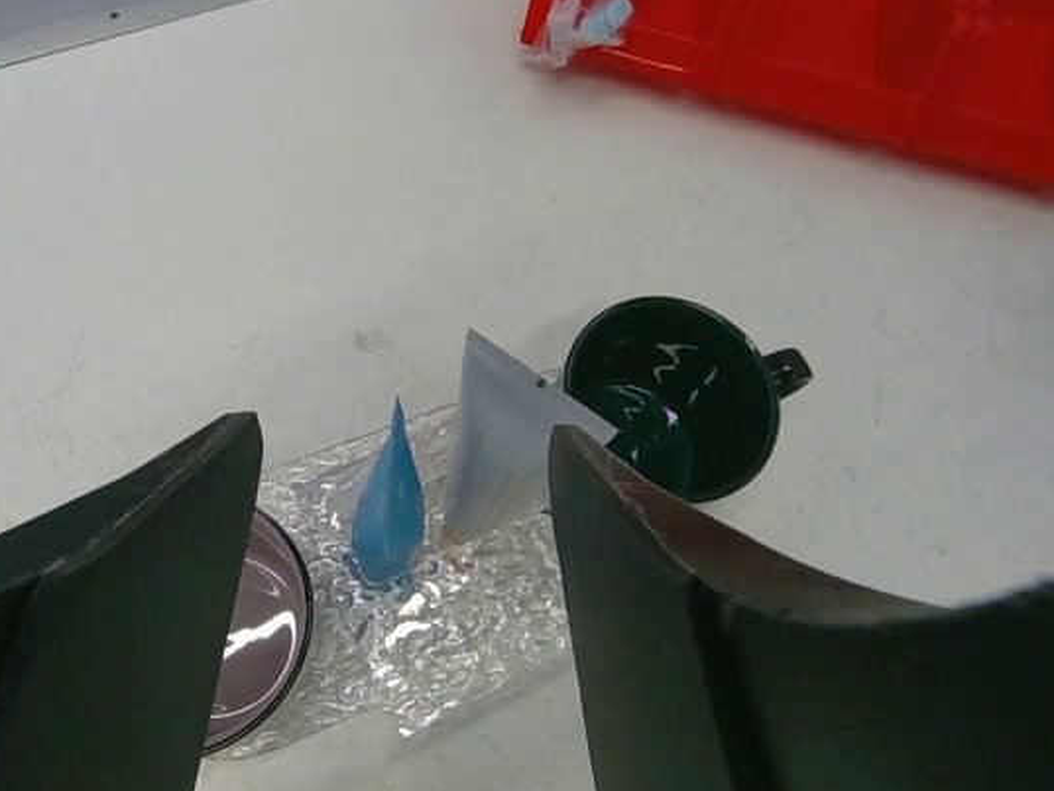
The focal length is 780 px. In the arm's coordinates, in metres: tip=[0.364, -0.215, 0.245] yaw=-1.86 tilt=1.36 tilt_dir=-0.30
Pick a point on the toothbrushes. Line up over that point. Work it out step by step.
Toothbrushes: at (610, 18)
Spot straight below the gripper: (387, 563)
Offset right in the image ≈ 0.111 m
Offset up in the image ≈ 0.304 m
Image right, in the arm's axes = (cos(yaw), sin(yaw)) = (cos(-1.86), sin(-1.86)) = (-0.285, -0.958)
Image up, in the arm's axes = (-sin(yaw), cos(yaw)) = (0.958, -0.285)
Move = offset right * image right + offset up * image up = 0.111 * (-0.285, -0.958) + 0.304 * (0.958, -0.285) = (0.260, -0.193) m
Goal = tip + move = (0.364, -0.215) + (0.260, -0.193) = (0.624, -0.408) m
Length of the move = sqrt(0.260^2 + (-0.193)^2) = 0.324 m
Lined up already (within 0.02 m)? 0.324 >= 0.02, so no
